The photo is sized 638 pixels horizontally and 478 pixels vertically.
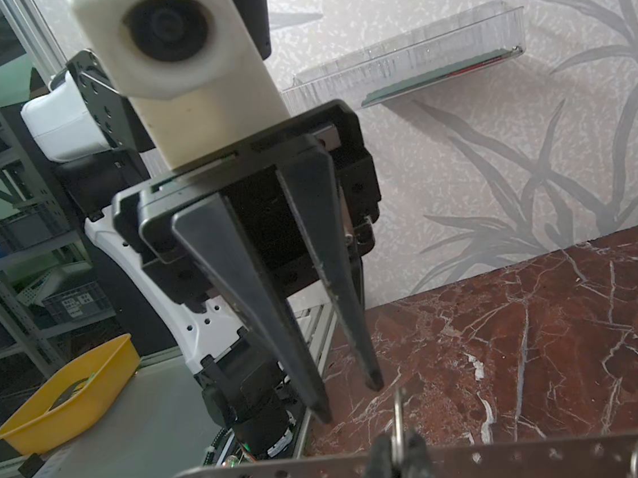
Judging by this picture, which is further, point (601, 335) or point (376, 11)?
point (376, 11)

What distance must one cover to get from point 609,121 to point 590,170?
0.274 feet

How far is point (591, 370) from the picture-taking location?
0.385 meters

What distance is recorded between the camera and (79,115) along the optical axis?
321 mm

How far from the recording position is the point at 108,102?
25.9 centimetres

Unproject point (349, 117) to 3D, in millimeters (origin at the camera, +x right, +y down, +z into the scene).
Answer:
(14, -50, 168)

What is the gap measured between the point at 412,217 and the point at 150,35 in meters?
0.652

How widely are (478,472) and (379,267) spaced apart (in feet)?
2.239

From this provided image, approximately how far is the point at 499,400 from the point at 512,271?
0.874 ft

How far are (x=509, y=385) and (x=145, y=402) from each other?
0.663m

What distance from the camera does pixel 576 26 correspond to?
53.8 cm

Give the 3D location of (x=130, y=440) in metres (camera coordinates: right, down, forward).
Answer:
(-0.297, 0.308, 0.708)

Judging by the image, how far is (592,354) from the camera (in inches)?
15.83

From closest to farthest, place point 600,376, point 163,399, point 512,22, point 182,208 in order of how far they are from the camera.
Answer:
point 182,208, point 600,376, point 512,22, point 163,399

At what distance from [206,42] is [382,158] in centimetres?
60.5

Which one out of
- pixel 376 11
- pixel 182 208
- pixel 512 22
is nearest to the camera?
pixel 182 208

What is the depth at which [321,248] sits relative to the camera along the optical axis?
131 mm

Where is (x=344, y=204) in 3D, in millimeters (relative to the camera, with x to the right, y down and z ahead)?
(13, -15, 178)

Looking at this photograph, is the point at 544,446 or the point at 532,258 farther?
the point at 532,258

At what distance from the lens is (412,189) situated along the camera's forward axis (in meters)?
0.699

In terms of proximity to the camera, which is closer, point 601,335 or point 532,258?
point 601,335

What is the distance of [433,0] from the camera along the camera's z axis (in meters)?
0.579

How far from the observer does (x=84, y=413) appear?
30.80 inches
